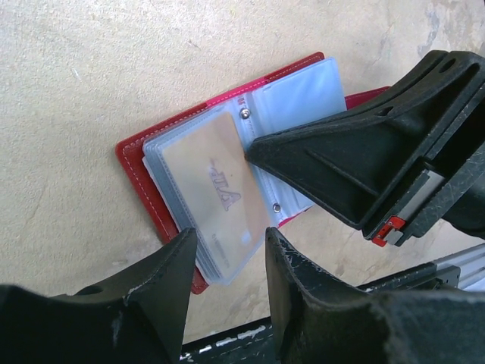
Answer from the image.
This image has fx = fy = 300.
Prompt: Let me know the depth of the red cover at (129, 148). Measure in millimeters. Leave out the unit.
Response: 146

Prompt: How much more must the gripper move forward for its fingers to be level with the tan card at (206, 162)? Measure in millimeters. Leave out the unit.
Response: 37

Prompt: If you want to line up with the tan card at (206, 162), is it a left or a right move?
Response: left

Prompt: The red cover at (129, 148) sideways from the fingers: how far? Measure in millimeters. Leave out the unit. Use signs: + is right.
Response: -50

